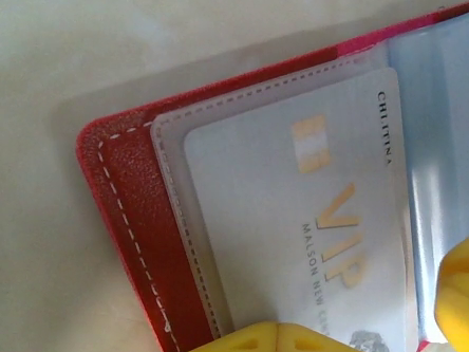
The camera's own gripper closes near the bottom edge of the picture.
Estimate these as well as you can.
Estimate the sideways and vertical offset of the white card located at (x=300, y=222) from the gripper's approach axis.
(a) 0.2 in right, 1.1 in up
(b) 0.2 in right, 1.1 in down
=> (a) 0.2 in right, 1.1 in up
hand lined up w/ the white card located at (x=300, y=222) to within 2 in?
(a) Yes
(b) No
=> (a) Yes
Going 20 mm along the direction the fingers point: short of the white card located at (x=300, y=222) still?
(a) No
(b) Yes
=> (a) No
